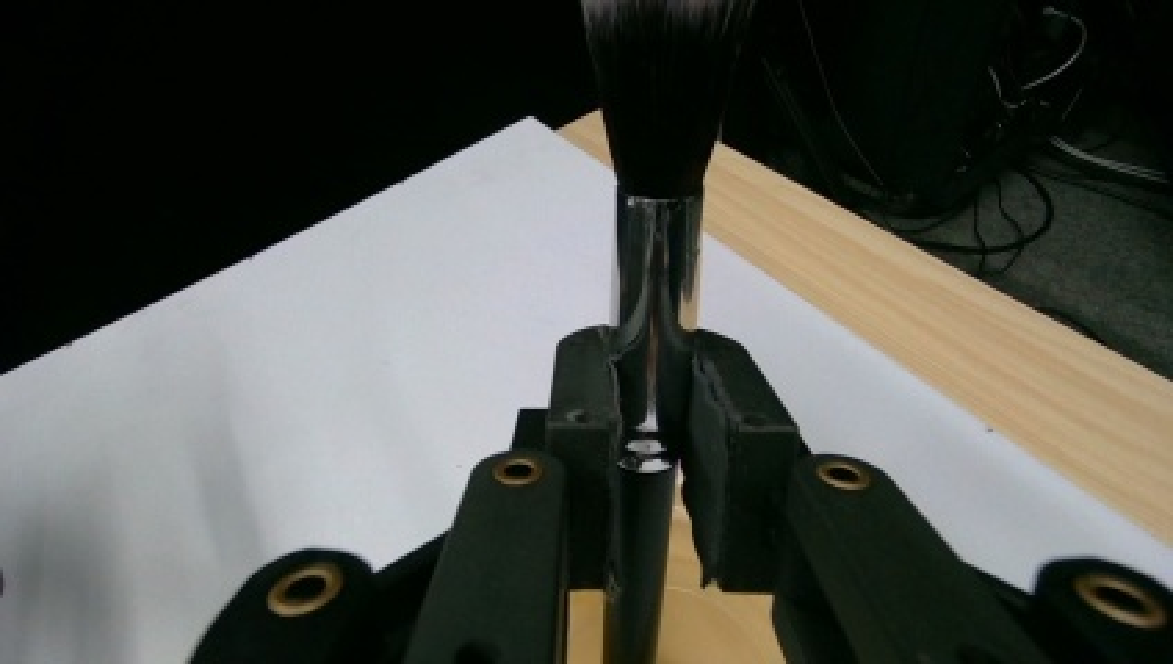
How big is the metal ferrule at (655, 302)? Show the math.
Real size ≈ 3.4 cm
Opposite edges: (649, 429), (660, 199)
Size in the image = √((660 - 649)² + (429 - 199)²) = 230 px
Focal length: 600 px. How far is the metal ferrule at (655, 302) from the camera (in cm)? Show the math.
Depth = focal length · real size / size in the image = 600 · 3.4 / 230 = 8.9 cm
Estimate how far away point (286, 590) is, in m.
0.057
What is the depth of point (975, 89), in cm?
119.9
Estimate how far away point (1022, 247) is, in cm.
130.9
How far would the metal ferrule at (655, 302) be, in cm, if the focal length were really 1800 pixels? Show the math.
Depth = focal length · real size / size in the image = 1800 · 3.4 / 230 = 26.6 cm
